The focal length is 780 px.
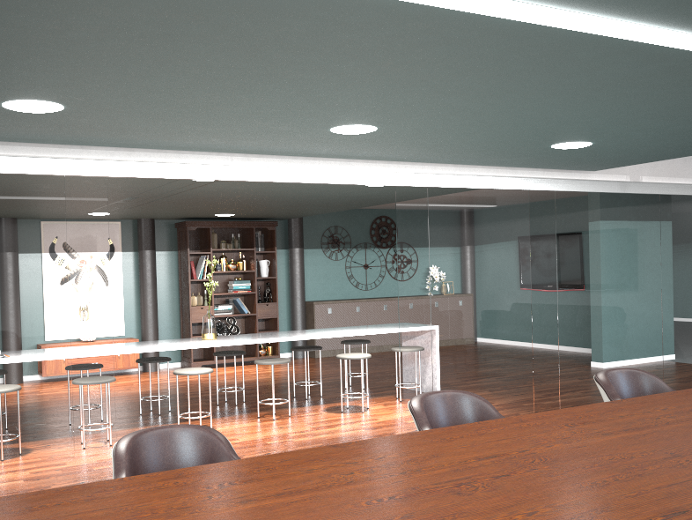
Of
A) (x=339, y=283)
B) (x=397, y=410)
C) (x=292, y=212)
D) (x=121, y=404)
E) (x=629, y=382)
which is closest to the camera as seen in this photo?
(x=629, y=382)

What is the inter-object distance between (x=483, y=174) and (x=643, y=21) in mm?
3455

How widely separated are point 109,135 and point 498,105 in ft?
6.55

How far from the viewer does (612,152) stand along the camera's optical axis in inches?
211

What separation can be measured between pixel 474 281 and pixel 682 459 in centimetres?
364

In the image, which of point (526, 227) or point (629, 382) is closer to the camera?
point (629, 382)

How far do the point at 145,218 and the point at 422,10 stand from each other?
8504mm

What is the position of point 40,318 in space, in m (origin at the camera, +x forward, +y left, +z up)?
(4.37, 1.72, -0.33)

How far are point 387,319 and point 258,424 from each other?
5619 mm

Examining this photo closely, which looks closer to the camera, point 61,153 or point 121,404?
point 61,153

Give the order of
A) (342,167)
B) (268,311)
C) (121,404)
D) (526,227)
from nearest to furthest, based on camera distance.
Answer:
(342,167) → (526,227) → (121,404) → (268,311)

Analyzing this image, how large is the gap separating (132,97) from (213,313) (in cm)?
744

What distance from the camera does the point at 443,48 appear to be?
2.66 m

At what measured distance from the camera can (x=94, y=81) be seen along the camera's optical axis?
9.69 ft

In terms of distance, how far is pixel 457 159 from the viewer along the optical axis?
5.42 metres

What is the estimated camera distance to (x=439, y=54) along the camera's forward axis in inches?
107

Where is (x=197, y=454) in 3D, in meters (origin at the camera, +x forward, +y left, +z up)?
(2.73, 0.52, -0.68)

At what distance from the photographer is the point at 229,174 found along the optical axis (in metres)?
4.94

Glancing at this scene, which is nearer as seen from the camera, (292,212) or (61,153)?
(61,153)

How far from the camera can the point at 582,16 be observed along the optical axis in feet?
7.64

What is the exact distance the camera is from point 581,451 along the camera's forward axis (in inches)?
96.1

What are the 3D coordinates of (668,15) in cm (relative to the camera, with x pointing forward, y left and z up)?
(237, -97, 73)

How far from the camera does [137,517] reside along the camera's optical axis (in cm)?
190
